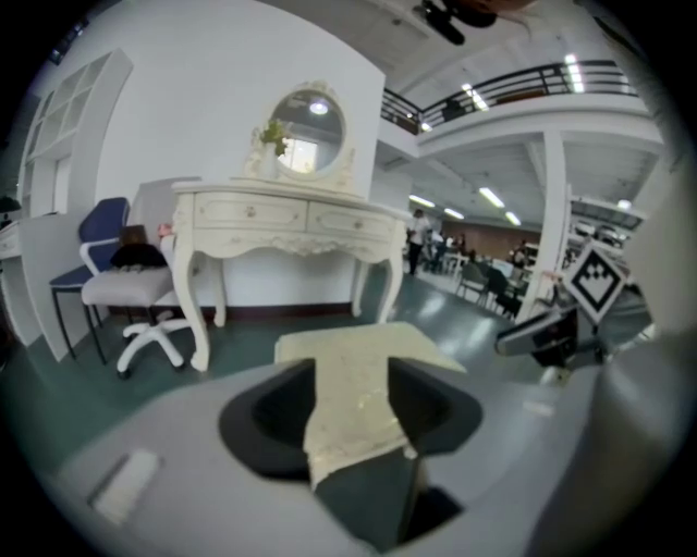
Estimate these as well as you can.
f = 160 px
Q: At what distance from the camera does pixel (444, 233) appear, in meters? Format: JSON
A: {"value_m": 6.532}
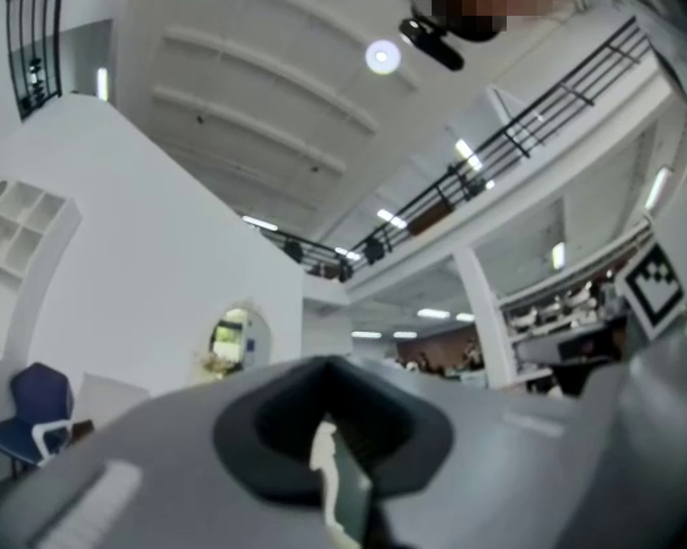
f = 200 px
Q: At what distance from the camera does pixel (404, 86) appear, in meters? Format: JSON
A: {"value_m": 3.435}
